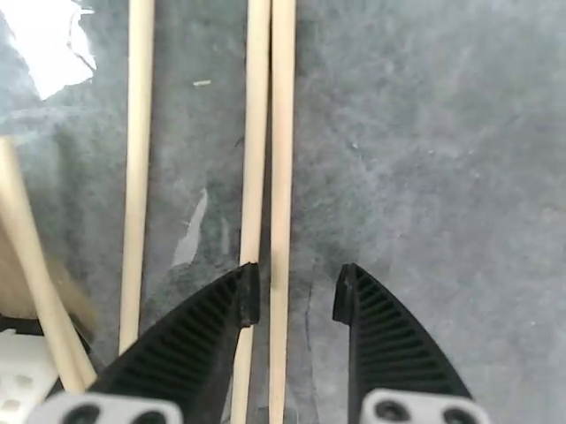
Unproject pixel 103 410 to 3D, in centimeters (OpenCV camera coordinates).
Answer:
(-3.3, 3.5, 7.0)

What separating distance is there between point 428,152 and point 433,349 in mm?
54

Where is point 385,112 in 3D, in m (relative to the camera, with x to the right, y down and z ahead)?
(0.026, -0.028, 0.111)

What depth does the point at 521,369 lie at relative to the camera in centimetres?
14.2

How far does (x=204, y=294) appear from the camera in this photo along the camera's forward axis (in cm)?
10.5

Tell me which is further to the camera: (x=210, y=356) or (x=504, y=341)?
(x=504, y=341)

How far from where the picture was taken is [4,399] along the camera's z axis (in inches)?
4.88

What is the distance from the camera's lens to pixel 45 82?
0.107 metres

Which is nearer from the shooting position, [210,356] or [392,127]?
[210,356]

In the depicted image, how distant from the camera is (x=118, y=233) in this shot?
123mm

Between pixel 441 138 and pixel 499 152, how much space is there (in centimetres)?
1.7

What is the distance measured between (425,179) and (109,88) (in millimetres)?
92

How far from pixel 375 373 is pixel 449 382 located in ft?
0.048

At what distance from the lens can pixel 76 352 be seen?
0.131 metres

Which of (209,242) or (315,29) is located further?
(209,242)

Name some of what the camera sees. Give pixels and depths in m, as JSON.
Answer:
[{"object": "mat", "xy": [442, 132], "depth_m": 0.113}]

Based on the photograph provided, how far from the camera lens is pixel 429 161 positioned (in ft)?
0.379

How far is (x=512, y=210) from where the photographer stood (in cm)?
12.1
